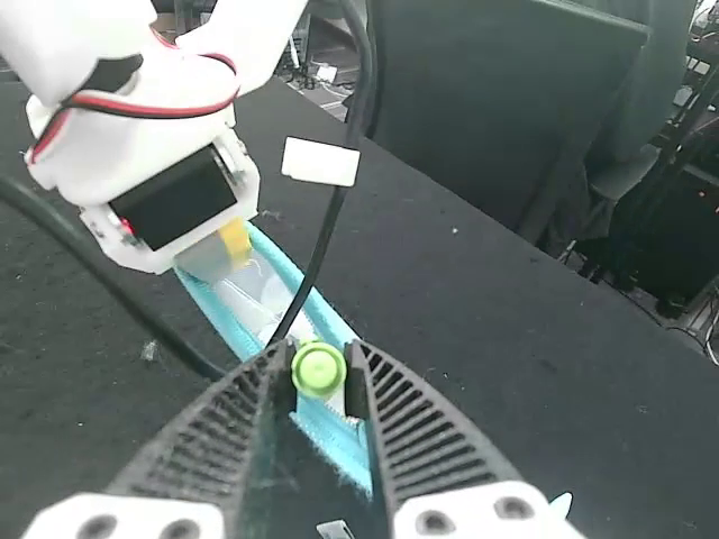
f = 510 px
Which of the marker @ (317, 366) and the surface at (476, 509) is at the front, depth-wise?
the surface at (476, 509)
Which of the surface at (631, 357) and the surface at (434, 486) is at the front, depth-wise?
the surface at (434, 486)
Which of the surface at (457, 148) and the surface at (502, 357) is at the front, depth-wise?
the surface at (502, 357)
i need the depth for the surface at (393, 78)
837 mm
2000 mm: is the surface at (485, 69) farther than that from the camera? Answer yes or no.
no
need distance the marker @ (317, 366) to the surface at (393, 78)
794 mm
I'd like to know the distance between the surface at (457, 148) and the surface at (502, 357).
512 mm
